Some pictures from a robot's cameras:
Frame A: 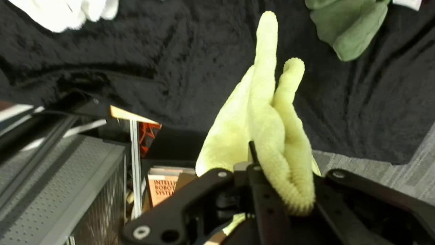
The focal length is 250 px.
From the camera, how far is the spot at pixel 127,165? 139.7 cm
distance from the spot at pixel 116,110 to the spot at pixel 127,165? 103.5 cm
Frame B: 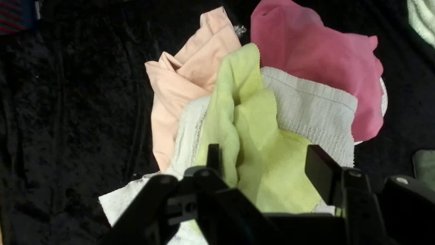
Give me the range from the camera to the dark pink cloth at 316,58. 28.5 cm
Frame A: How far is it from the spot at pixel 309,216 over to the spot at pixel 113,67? 40.8 cm
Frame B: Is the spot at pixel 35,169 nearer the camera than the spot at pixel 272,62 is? no
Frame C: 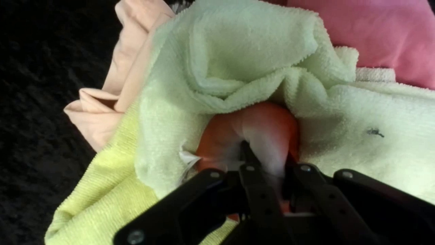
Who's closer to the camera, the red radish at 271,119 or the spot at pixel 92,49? the red radish at 271,119
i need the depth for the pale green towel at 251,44 14.5 cm
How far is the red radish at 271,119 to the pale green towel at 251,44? 4.5 cm
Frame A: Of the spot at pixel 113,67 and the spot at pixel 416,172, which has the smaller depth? the spot at pixel 113,67
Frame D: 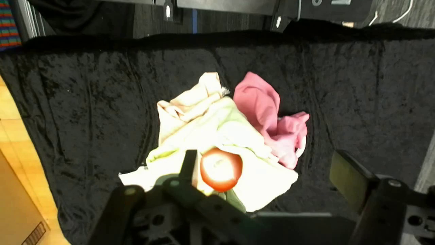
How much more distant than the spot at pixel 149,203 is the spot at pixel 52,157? 49.5 cm
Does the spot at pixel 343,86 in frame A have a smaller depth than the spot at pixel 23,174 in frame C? no
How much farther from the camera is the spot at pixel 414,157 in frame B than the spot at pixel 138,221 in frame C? 25.2 cm
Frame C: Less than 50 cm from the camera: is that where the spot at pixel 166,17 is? yes
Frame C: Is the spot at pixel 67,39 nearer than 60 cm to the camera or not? yes
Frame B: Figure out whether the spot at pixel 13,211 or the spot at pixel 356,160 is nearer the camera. the spot at pixel 356,160
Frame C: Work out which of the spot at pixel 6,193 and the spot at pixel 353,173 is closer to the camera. the spot at pixel 353,173
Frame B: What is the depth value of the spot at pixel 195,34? 36.9 cm
